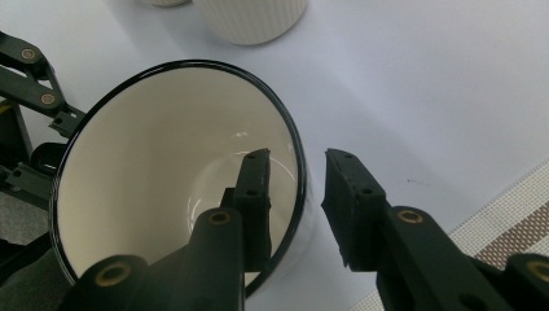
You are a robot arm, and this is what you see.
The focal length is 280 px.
Relative to the camera, point (229,100) sits at a depth of 12.2cm.
Between point (110,266) and point (237,163), the one that lies farther from the camera is point (237,163).
Seen from the camera, point (461,78) lies at a depth of 18.2cm.
The distance separating point (110,266) and point (461,78) is roughly 21.2cm.
A string stretched from point (237,163) to point (117,70) would measure 14.9cm.
The photo places point (500,42) at a depth of 18.5cm.
Of the two, point (400,184) and point (117,70), the one nearest the camera is point (400,184).
